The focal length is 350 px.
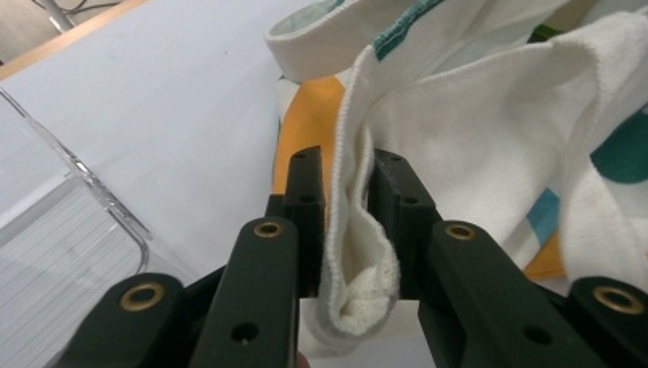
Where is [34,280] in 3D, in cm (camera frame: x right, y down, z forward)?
(-16.5, 5.5, 19.7)

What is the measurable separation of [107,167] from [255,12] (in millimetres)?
189

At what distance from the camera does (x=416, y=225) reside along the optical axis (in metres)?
0.084

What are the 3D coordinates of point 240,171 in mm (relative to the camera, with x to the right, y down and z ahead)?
(-54, -8, 229)

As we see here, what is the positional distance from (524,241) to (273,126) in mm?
169

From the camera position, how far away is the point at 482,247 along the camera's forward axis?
70 millimetres

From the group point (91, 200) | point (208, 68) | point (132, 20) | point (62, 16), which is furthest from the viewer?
point (62, 16)

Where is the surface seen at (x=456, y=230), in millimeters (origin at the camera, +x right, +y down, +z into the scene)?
(29, 10, 77)

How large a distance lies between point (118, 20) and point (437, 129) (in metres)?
0.336

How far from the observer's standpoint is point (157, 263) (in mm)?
199

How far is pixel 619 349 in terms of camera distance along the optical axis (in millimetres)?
53

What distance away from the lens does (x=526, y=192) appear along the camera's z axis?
141 millimetres

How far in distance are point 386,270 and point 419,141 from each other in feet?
0.261

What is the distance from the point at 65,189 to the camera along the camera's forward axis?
9.07 inches

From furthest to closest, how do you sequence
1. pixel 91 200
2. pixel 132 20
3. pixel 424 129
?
pixel 132 20, pixel 91 200, pixel 424 129

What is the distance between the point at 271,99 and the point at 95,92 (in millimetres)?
147

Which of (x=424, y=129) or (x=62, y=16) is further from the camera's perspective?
(x=62, y=16)

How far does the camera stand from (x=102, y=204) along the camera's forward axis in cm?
22.2

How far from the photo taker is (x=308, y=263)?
8.5 cm

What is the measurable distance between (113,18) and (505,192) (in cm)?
37.6

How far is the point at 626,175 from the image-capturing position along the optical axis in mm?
185

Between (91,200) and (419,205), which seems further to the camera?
(91,200)

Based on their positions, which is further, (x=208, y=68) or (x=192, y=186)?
(x=208, y=68)
